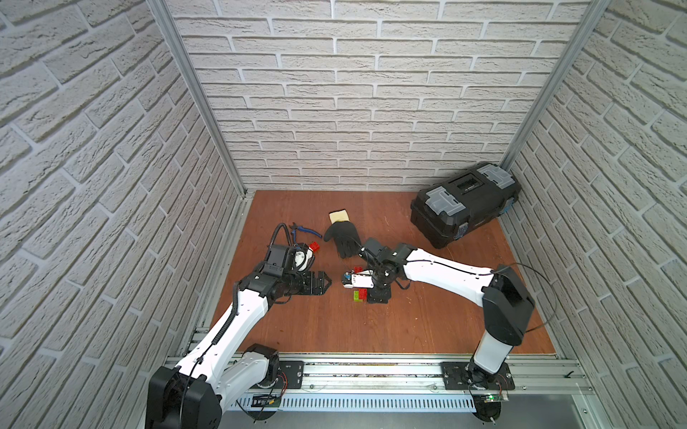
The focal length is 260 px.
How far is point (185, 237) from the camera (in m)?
0.858
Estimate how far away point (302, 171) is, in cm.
118.7
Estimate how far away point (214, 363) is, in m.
0.424
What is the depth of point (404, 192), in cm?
123.5
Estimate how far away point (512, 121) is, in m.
1.000
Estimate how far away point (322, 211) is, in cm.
115.5
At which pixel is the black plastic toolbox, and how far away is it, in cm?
(445, 211), 92.5 cm
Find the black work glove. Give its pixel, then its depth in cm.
(343, 232), 107.9 cm
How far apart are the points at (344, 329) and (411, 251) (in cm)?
40.2
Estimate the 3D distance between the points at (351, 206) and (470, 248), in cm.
53.2
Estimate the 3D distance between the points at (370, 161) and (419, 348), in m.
0.750
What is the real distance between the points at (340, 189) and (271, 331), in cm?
68.4
